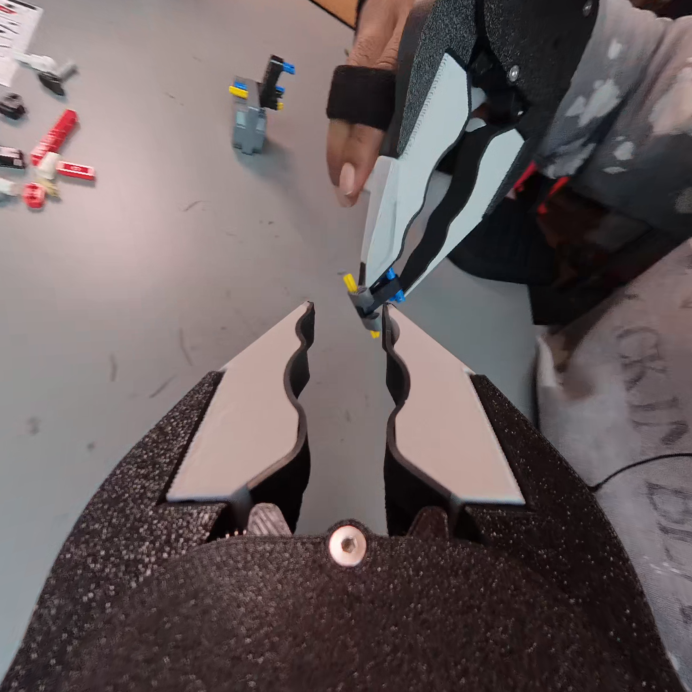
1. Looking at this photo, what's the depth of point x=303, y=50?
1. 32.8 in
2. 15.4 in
2
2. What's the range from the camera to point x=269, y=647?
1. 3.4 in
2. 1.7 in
2
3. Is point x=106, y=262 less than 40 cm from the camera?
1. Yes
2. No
1
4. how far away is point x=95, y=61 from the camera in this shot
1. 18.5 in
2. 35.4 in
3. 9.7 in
3
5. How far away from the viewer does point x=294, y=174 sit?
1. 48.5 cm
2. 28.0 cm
2
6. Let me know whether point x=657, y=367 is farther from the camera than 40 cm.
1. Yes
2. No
2
